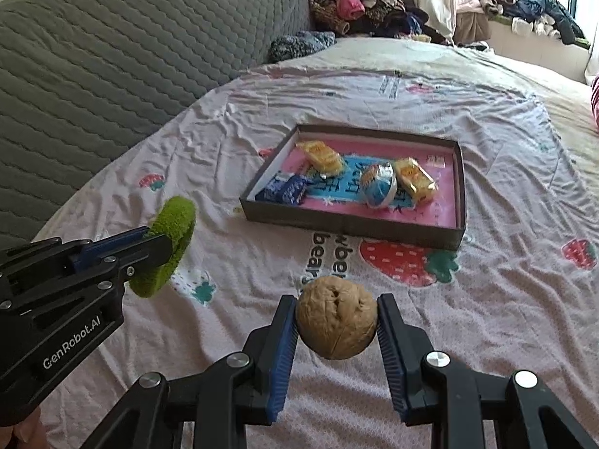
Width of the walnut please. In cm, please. Something like 2.9 cm.
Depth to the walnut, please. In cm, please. Approximately 9.9 cm.
